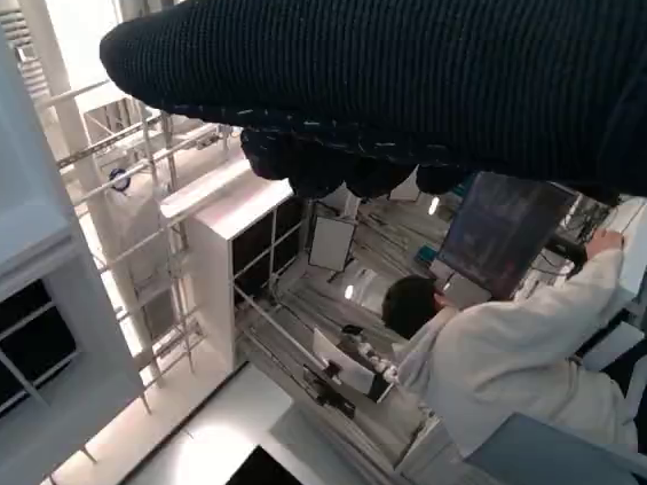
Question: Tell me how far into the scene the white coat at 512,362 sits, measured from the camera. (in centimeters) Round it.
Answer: roughly 104 centimeters

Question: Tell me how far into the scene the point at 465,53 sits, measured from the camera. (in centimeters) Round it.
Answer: roughly 6 centimeters

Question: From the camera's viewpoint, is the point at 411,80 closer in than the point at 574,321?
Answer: yes

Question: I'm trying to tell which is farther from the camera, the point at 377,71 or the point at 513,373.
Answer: the point at 513,373

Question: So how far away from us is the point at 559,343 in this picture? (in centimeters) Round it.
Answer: roughly 101 centimeters

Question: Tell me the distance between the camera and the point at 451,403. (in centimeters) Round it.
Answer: roughly 110 centimeters

